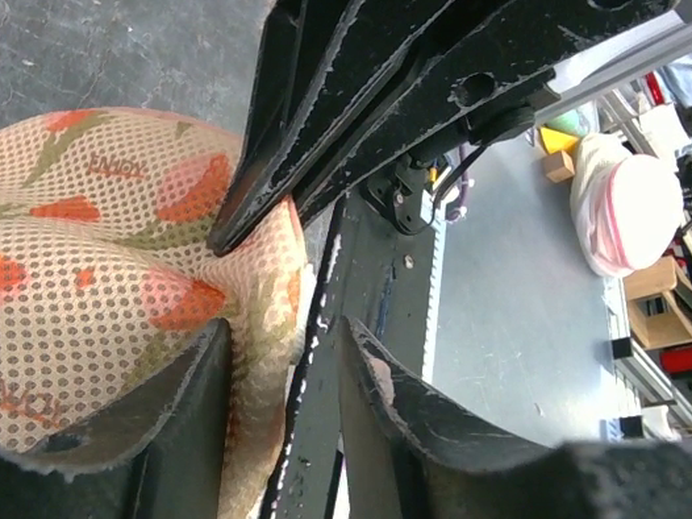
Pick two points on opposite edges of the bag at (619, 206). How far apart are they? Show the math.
Actual span ≈ 16.1 cm
Edge pixels: (571, 206), (682, 206)
Span in the image = 682 − 571 = 111 px
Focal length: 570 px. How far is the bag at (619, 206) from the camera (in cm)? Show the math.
Depth = focal length × actual span ÷ span in the image = 570 × 16.1 ÷ 111 = 82.7 cm
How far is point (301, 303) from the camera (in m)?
0.137
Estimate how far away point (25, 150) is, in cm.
19.2
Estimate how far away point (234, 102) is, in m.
0.406
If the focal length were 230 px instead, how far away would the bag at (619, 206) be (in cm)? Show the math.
Depth = focal length × actual span ÷ span in the image = 230 × 16.1 ÷ 111 = 33.4 cm
